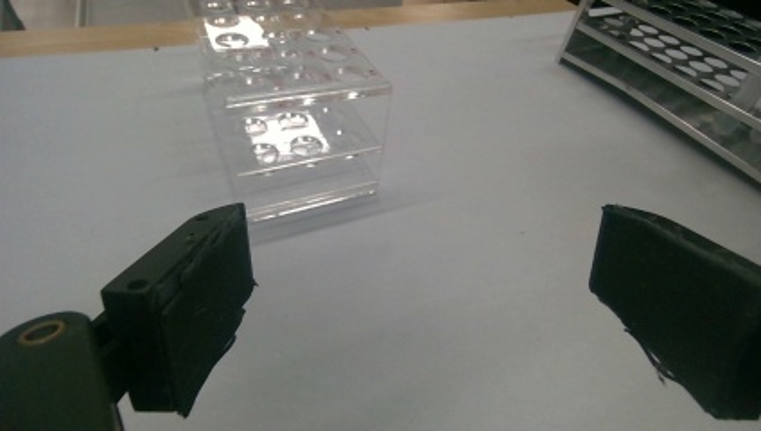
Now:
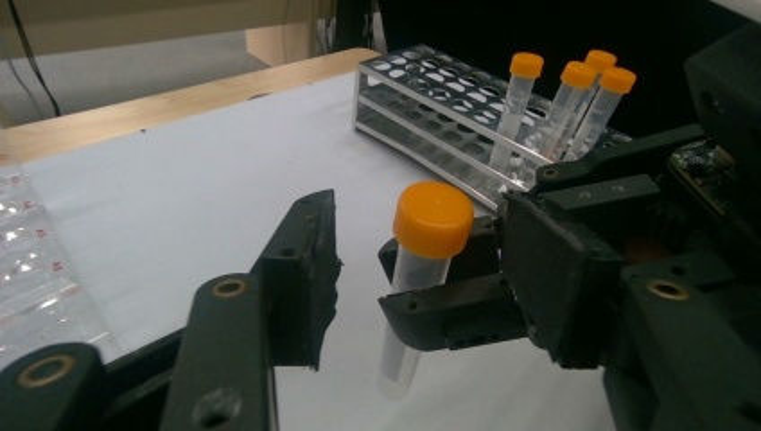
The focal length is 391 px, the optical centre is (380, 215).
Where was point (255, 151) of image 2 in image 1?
[466, 62]
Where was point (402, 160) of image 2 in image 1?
[610, 96]
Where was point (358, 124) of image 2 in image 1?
[565, 55]
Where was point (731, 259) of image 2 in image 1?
moved
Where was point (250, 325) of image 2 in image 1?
on the gripper
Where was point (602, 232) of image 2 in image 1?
out of view
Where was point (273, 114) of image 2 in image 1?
[479, 35]
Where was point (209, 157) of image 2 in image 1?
[424, 58]
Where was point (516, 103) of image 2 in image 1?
out of view
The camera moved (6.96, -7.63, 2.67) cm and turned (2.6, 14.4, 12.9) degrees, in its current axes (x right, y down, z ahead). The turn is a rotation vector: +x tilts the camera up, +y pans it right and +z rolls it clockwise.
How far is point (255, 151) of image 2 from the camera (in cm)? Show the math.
In image 1: (466, 62)
Lens distortion: small
Corrected for the turn = (466, 62) rotated by (-2.6, -14.4, -12.9) degrees = (333, 80)
Shift in x = 333 − 255 = 78 px
Pixels from centre = 333 − 380 = -47 px
Depth = (focal length × move right − pixels from centre × move ahead) ÷ shift = (391 × 6.96 − (-47) × 2.67) ÷ 78 = (2721.36 − (-125.49)) ÷ 78 = 2846.85 ÷ 78 = 36.5 cm
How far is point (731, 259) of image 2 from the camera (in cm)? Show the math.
In image 1: it moved, so can't triangulate
Depth by eye ≈ 10.1 cm
